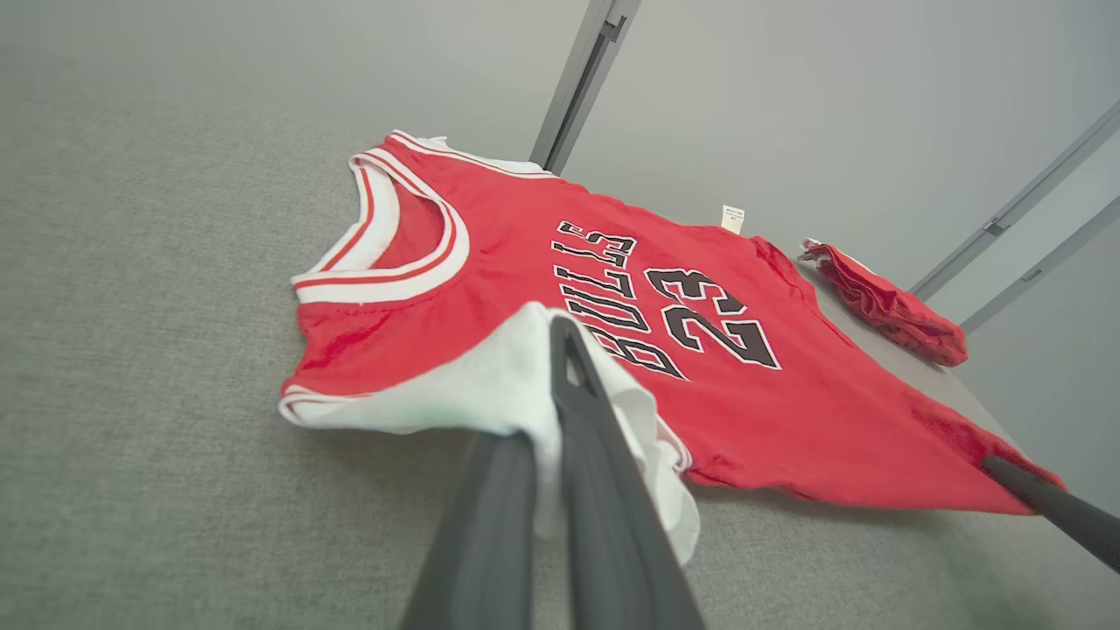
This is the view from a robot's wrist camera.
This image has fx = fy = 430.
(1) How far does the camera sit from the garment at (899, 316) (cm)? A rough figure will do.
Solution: 44 centimeters
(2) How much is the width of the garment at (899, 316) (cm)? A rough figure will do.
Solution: 5 centimeters
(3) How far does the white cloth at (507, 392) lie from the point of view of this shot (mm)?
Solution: 79 millimeters
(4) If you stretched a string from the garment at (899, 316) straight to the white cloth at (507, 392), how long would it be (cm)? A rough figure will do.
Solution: 52 centimeters
